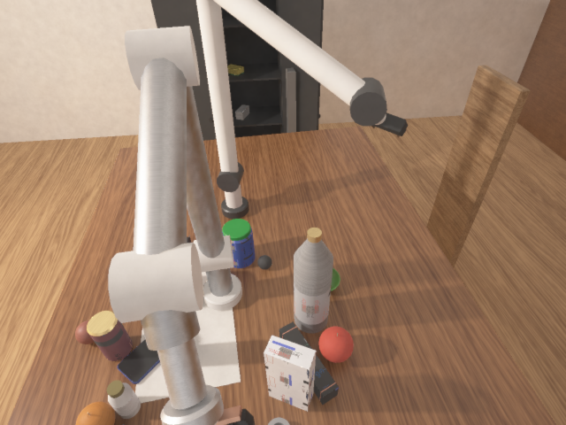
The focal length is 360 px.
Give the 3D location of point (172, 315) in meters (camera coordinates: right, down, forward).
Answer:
(-0.124, 0.115, 0.397)

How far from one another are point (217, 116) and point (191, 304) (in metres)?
0.72

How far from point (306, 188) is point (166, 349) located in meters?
1.01

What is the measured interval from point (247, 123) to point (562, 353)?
1.98 m

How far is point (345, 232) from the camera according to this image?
3.846ft

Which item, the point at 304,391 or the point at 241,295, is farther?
the point at 241,295

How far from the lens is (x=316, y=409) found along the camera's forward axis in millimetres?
762

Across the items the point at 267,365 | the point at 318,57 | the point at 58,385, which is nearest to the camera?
the point at 267,365

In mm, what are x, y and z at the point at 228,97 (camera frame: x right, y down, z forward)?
(-151, -318, 985)

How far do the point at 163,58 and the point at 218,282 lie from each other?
0.57m

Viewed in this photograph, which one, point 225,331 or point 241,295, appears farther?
point 241,295

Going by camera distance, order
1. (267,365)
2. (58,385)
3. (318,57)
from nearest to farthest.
(267,365)
(318,57)
(58,385)

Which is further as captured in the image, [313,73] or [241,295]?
[241,295]

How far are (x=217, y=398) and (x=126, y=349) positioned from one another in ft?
1.74

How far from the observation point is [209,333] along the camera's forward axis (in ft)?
2.97

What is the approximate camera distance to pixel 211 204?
28.81 inches

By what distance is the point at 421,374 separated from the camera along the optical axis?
0.81 meters

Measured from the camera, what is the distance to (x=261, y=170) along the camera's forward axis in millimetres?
1463

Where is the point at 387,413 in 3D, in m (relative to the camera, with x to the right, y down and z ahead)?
(0.222, 0.425, 0.753)

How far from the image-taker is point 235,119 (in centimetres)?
221.5

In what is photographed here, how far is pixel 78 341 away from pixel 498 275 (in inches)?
78.28

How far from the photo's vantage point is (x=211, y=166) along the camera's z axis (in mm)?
1494

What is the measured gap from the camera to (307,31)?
1679 mm
